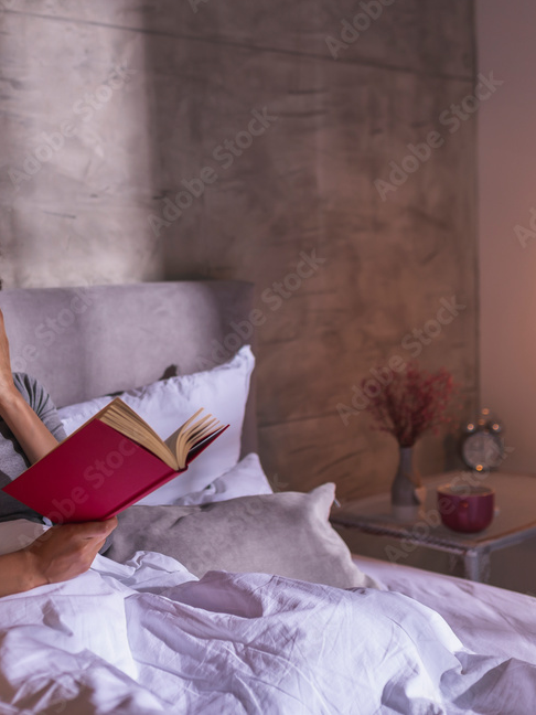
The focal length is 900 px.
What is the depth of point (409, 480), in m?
2.453
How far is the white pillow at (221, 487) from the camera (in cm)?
204.1
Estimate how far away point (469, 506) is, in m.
2.262
